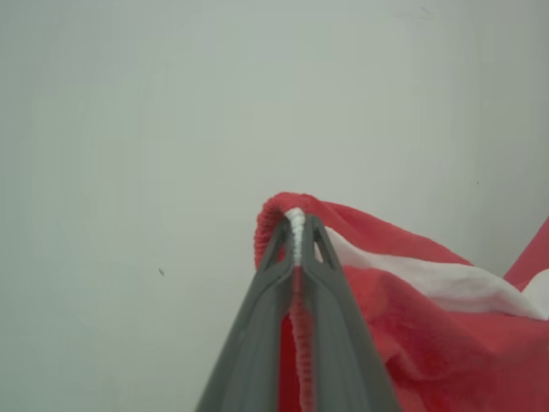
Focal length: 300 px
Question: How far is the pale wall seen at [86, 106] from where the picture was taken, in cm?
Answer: 29.4cm

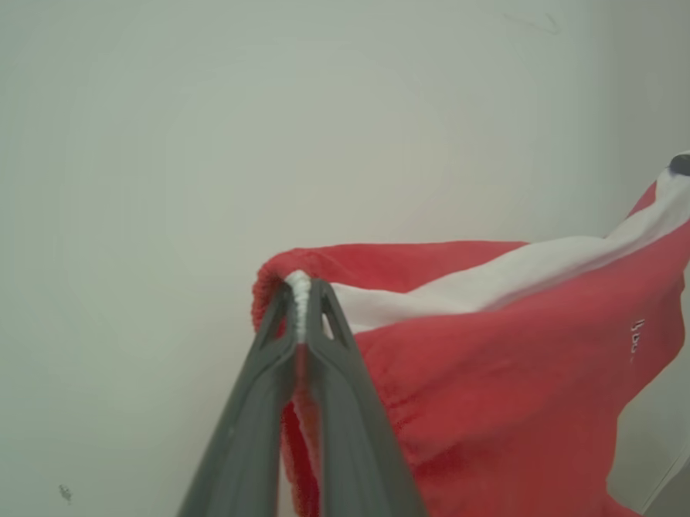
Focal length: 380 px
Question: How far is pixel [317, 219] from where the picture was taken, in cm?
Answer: 25.1cm

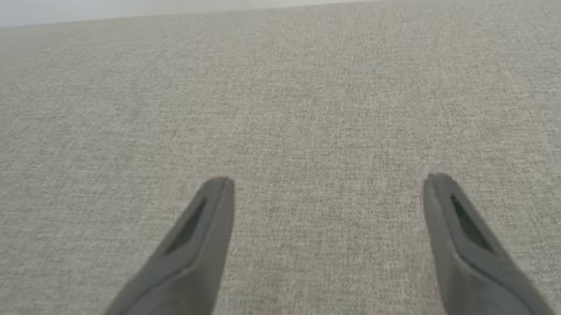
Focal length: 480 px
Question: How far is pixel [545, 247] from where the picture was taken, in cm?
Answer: 13.2cm

